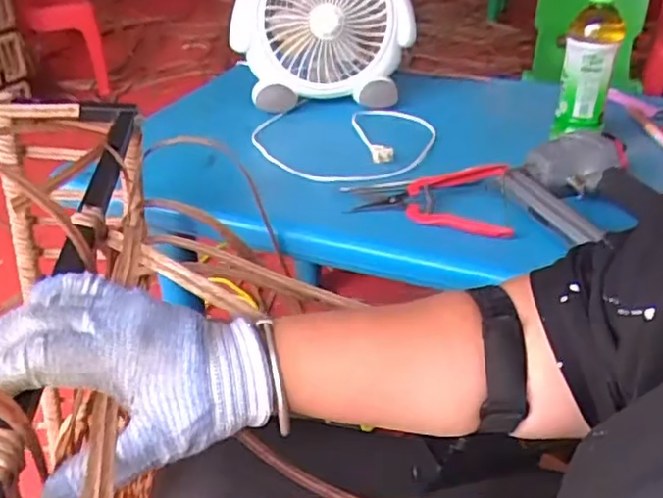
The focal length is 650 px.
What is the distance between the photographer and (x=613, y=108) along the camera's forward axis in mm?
948

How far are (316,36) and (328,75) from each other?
11.5cm

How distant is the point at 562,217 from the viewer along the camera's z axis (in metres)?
0.662

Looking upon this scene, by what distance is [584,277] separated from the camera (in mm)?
367

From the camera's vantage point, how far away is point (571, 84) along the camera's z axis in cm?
81.4

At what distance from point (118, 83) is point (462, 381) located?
2.333 m

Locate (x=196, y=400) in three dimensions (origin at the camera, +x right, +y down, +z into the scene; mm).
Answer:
(-66, 75, 318)

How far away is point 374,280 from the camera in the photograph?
0.694 metres

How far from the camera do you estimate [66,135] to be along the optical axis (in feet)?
2.070

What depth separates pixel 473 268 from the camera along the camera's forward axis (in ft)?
2.090

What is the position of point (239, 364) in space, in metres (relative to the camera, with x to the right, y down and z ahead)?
(-0.047, 0.060, 0.335)

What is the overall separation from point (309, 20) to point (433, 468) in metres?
0.723

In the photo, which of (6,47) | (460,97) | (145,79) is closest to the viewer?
(460,97)

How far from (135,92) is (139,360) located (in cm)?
250.0

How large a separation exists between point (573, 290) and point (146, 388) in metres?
0.234

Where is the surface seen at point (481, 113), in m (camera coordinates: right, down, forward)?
(0.239, -0.217, 1.035)

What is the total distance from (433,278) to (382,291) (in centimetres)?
7.2

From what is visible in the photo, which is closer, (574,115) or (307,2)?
(574,115)

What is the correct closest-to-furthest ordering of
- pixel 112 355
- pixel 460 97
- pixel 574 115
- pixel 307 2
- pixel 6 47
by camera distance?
pixel 112 355
pixel 574 115
pixel 307 2
pixel 460 97
pixel 6 47

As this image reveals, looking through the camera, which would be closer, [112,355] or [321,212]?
[112,355]

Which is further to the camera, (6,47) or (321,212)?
(6,47)

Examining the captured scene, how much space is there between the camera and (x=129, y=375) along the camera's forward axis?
0.312 metres

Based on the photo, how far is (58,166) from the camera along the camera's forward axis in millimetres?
658
